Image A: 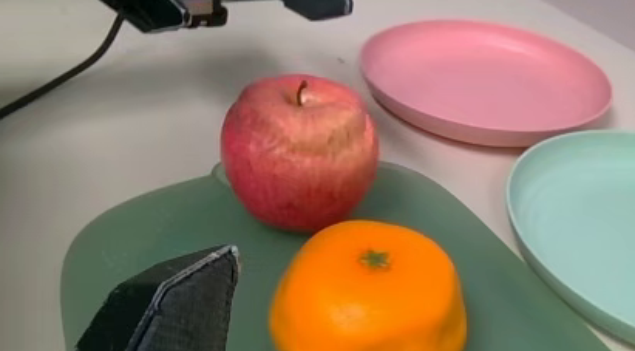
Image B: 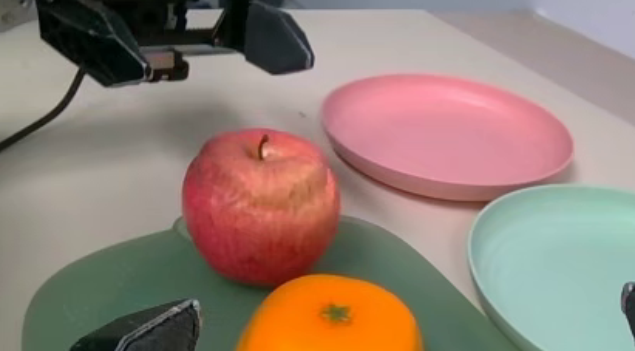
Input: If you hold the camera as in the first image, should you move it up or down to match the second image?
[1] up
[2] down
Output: 1
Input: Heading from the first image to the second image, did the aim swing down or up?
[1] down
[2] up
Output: 2
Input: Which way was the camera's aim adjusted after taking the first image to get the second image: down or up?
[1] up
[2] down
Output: 1
